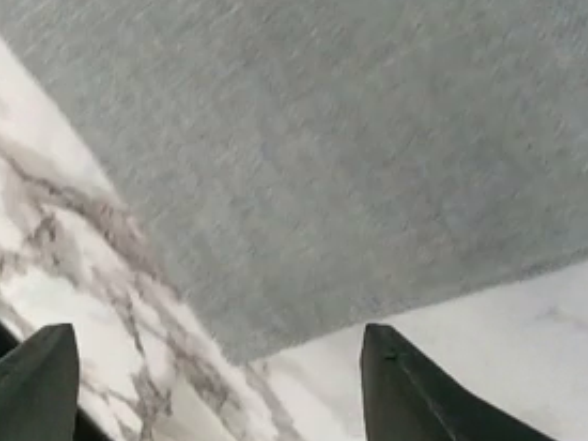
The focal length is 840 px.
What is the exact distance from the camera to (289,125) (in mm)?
192

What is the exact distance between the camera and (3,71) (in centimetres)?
21.8

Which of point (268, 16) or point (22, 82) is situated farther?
point (22, 82)

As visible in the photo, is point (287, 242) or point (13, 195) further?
point (13, 195)

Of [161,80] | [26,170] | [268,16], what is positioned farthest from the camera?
[26,170]

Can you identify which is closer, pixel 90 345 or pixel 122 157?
pixel 122 157

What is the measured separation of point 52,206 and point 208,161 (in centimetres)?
5.9

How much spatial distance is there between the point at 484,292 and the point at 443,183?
0.099 feet

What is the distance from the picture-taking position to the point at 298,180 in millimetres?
201

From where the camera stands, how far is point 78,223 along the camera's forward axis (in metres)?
0.24

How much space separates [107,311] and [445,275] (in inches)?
4.37

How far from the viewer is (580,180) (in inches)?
6.81

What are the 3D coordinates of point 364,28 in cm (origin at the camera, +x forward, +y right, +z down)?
(17.2, 1.4, -3.9)

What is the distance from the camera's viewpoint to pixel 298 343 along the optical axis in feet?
0.76

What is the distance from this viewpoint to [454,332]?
0.21 meters

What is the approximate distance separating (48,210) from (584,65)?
0.500 feet

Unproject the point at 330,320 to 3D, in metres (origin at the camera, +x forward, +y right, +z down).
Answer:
(0.223, 0.009, 0.026)

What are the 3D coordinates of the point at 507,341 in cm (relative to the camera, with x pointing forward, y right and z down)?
(20.4, 5.1, 2.9)

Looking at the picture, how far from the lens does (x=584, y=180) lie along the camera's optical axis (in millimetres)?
173

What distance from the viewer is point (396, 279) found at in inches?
8.13

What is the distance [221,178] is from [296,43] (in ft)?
0.14

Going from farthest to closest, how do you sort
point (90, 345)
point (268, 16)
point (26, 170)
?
point (90, 345), point (26, 170), point (268, 16)

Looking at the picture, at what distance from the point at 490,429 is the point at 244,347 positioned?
151 mm
